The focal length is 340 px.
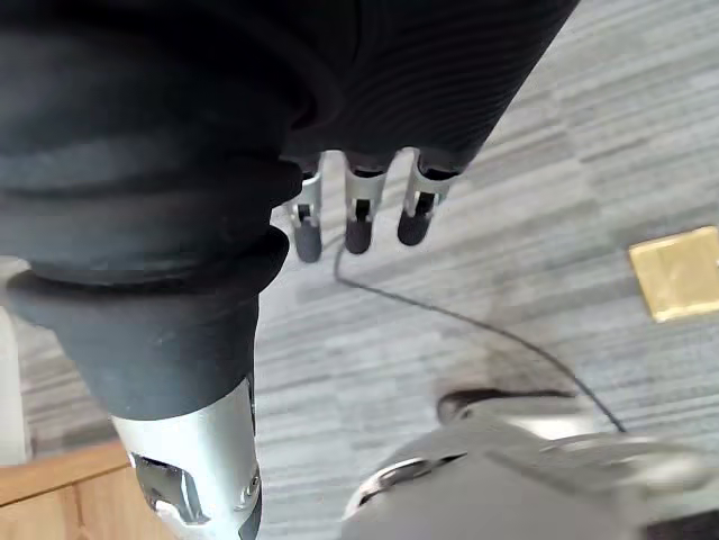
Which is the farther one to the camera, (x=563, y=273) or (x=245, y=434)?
(x=563, y=273)

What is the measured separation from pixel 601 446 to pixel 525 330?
361 mm

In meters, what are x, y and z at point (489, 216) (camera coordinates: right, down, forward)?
(0.225, -0.107, 0.546)

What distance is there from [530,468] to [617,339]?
42.6 cm

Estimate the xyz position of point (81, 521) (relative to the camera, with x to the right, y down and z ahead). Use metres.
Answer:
(-0.341, 0.304, 0.425)

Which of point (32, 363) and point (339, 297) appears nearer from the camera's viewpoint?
point (339, 297)

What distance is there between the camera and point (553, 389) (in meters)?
0.487

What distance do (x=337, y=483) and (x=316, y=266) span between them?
37.6 centimetres

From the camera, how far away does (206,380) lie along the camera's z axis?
6.2 centimetres

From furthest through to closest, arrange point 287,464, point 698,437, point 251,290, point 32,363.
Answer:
point 32,363 > point 287,464 > point 698,437 > point 251,290

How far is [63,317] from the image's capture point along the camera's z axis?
48mm

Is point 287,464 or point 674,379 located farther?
point 287,464

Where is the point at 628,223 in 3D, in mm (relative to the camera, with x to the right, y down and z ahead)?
(399, -85, 483)

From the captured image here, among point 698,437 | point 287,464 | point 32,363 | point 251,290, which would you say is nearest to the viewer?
point 251,290

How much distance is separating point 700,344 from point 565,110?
1.258ft

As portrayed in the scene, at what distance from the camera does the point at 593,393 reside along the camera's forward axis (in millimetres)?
470

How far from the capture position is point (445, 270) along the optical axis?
21.95 inches

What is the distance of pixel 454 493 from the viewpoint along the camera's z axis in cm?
15.3

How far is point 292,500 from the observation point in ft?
1.944

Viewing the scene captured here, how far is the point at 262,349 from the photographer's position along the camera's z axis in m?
0.649

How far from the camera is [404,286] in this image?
0.576m

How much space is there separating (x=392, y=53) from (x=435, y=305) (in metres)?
0.523

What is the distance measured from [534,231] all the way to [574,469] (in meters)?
0.444
